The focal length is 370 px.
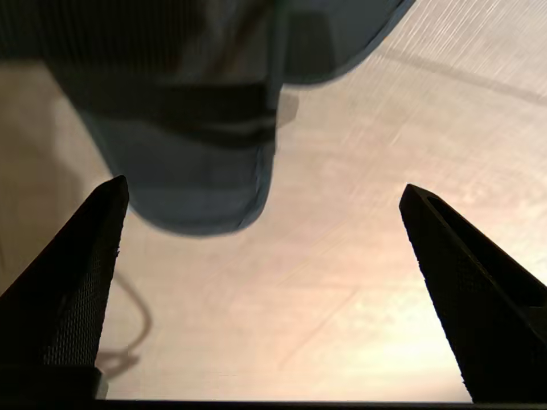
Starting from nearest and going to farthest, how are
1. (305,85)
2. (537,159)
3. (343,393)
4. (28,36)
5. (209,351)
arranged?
(28,36)
(305,85)
(537,159)
(209,351)
(343,393)

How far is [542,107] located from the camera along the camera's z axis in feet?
0.701

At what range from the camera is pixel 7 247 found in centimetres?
20.4

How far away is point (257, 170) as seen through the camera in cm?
19.7

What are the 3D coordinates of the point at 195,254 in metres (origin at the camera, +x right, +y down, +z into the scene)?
(-0.054, 0.034, 0.249)

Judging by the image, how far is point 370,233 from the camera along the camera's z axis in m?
0.274

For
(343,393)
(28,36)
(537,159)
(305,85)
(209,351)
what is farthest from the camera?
(343,393)

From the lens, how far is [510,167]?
249mm

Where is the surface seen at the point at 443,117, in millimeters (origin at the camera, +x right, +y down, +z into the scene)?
(89, -47, 202)

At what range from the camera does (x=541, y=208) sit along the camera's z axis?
297 millimetres

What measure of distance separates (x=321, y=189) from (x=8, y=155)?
16.5cm

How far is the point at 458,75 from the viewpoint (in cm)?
18.3

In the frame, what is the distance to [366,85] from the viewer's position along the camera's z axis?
0.576ft

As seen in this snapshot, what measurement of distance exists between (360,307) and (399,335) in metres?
0.127

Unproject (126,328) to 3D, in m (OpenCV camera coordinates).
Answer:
(-0.130, 0.109, 0.310)

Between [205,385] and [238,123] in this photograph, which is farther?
[205,385]

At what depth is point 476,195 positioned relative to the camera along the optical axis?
10.46 inches

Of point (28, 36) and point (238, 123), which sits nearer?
point (28, 36)

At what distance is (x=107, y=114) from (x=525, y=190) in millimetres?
278

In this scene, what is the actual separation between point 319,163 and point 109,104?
11.3cm

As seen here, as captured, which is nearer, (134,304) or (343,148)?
(343,148)

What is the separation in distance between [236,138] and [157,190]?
0.174ft

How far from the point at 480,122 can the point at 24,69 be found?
0.732 ft
